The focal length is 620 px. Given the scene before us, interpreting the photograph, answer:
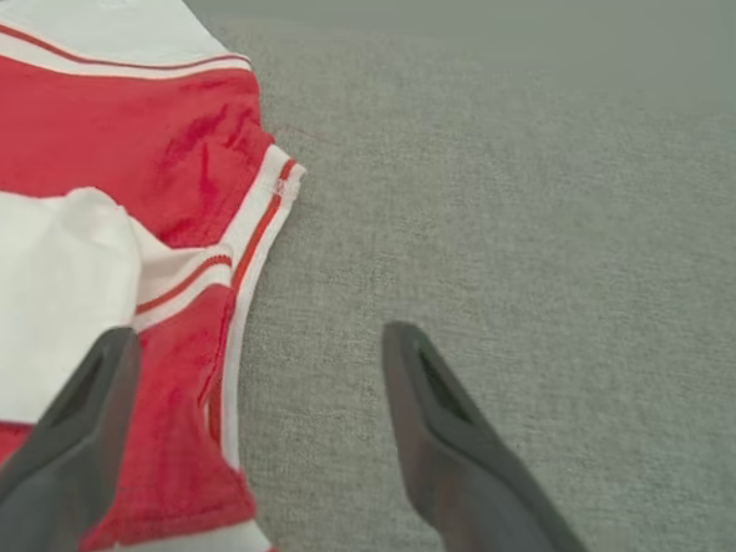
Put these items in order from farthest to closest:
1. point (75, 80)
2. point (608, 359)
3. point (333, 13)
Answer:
1. point (333, 13)
2. point (75, 80)
3. point (608, 359)

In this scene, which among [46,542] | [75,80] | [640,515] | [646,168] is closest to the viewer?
[46,542]

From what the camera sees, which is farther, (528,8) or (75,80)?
(528,8)

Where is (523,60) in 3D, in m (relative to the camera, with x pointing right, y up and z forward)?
(0.077, 0.110, 0.340)

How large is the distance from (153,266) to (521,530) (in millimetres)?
122

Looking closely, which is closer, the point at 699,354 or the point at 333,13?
the point at 699,354

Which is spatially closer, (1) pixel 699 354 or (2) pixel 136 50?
(1) pixel 699 354

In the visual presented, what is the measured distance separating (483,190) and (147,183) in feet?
0.420

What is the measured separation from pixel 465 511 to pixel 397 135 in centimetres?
20.5

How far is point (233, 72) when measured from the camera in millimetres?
245

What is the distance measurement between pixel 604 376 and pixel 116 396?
6.28 inches

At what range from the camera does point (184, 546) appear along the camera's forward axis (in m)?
0.132

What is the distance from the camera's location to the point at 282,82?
0.276m

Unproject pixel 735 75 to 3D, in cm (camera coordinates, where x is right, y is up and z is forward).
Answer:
(37.2, 20.6, 72.0)

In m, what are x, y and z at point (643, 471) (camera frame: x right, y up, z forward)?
(0.074, -0.054, 0.184)

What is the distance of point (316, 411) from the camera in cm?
16.8

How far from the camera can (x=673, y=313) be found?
230 mm

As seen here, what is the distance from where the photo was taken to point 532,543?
0.239ft

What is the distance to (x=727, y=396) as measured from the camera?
0.692ft

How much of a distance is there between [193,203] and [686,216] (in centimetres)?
19.4

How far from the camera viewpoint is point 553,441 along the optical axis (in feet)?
0.598

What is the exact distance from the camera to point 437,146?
26.5 centimetres

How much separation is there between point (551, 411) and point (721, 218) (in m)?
0.138
